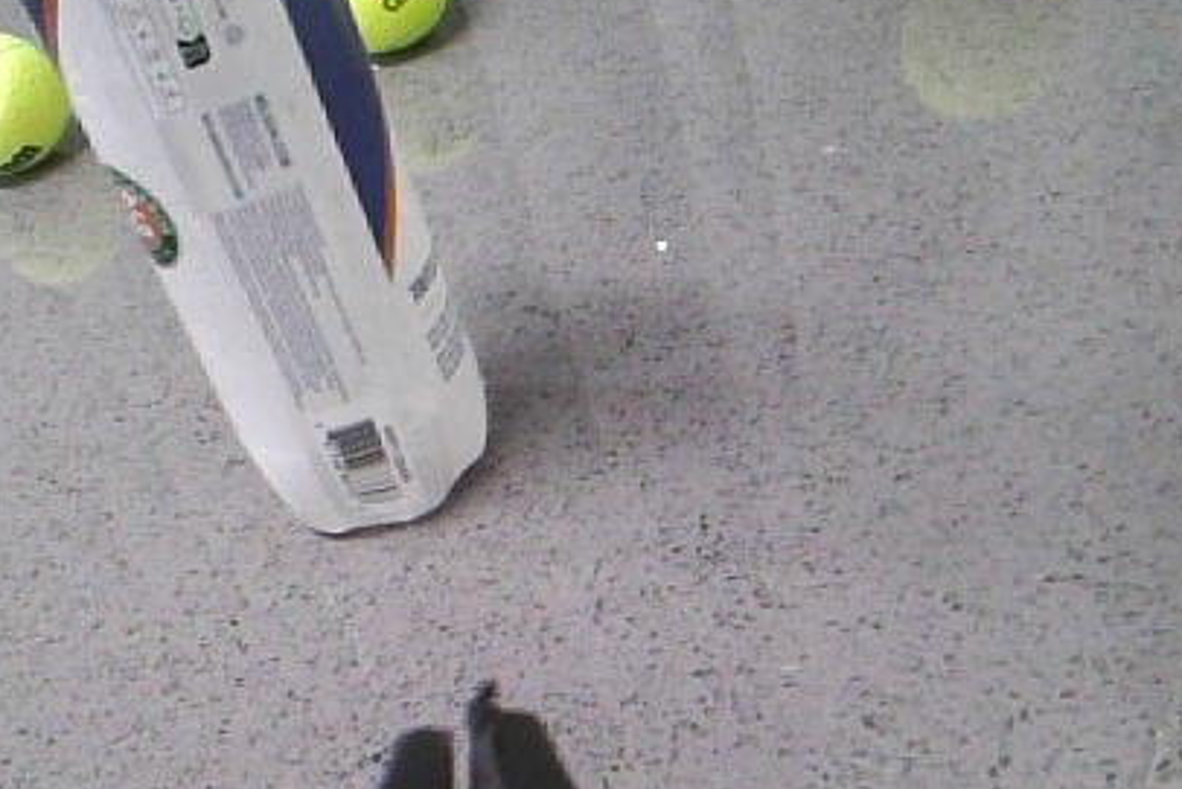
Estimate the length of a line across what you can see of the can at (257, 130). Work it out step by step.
Real size: about 6.6 cm
Edge pixels: (124, 198), (373, 72)
Size in the image = sqrt((373 - 124)^2 + (198 - 72)^2) = 279 px
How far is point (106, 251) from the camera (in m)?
0.609
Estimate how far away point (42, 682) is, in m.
0.412
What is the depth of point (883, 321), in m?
0.432
